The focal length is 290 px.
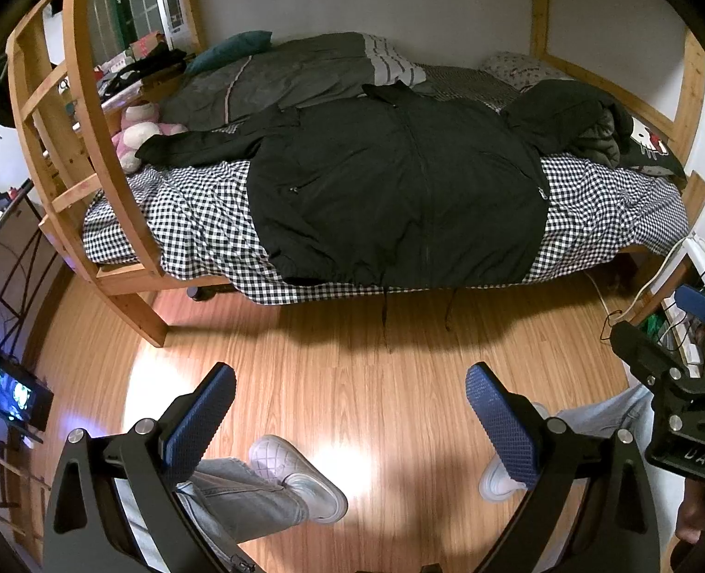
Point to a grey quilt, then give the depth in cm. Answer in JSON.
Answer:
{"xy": [285, 78], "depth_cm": 72.6}

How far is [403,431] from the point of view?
1.874 ft

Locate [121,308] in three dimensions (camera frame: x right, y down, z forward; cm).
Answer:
(-68.1, 6.6, 63.5)

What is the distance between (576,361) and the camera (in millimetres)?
603

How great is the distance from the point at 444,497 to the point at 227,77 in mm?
1425

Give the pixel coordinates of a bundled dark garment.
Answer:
(581, 119)

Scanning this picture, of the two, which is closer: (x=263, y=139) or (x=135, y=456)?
(x=135, y=456)

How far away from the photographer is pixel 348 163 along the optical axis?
1.322ft

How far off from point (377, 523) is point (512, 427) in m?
0.590

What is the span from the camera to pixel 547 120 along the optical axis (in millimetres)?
396

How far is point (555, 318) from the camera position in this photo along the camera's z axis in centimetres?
69.5

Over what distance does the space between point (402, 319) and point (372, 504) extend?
0.476 m

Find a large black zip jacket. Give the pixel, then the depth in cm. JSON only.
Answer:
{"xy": [397, 185], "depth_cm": 37.8}

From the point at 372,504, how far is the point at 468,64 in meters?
1.970

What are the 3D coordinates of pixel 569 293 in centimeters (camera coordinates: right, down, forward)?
(71.5, 2.4, 74.0)

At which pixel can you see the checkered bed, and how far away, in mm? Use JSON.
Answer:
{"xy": [178, 221], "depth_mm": 451}

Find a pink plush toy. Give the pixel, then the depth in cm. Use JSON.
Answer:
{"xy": [136, 134], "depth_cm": 57.4}

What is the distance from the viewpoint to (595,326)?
659 mm

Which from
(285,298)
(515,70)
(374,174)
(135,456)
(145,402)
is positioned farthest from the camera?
(515,70)

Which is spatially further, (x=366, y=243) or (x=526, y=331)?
(x=526, y=331)

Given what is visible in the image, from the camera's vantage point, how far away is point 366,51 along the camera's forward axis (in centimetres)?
91.5

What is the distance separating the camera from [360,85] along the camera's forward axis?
2.423 ft
